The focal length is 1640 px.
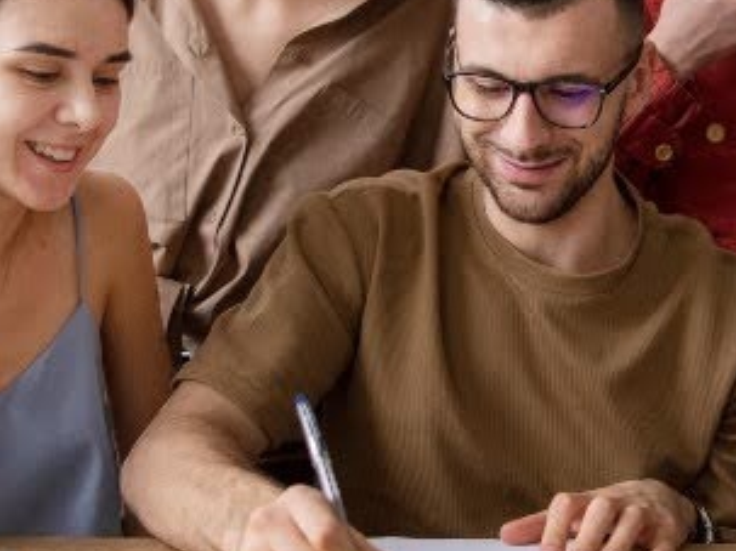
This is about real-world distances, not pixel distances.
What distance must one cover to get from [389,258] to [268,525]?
630 millimetres

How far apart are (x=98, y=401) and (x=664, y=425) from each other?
0.61m

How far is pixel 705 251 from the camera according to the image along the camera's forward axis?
6.03ft

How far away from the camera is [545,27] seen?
5.66 feet

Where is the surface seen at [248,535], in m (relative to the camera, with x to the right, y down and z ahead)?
(-0.09, 0.19, 1.24)

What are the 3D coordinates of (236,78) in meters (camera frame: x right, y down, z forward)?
(-0.18, -0.27, 2.29)

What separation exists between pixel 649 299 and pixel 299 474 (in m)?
0.47

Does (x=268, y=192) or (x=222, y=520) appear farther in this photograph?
(x=268, y=192)

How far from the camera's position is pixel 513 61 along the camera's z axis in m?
1.73

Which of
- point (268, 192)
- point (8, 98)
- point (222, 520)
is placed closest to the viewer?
point (222, 520)

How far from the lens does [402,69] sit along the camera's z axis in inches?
89.4

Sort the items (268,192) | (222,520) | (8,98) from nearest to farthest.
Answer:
(222,520) → (8,98) → (268,192)

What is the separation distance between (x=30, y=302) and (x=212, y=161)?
1.57 ft

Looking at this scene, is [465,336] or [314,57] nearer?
[465,336]

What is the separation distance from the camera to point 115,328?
1.92m

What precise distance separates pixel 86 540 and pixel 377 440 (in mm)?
394

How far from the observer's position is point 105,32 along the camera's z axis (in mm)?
1743

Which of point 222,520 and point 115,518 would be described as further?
point 115,518

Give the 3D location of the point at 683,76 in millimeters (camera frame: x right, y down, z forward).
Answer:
(426, -270, 2179)

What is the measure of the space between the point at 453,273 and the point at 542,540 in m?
0.48

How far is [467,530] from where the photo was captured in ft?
5.71

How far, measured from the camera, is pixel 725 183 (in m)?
2.24

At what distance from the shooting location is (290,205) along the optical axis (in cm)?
221
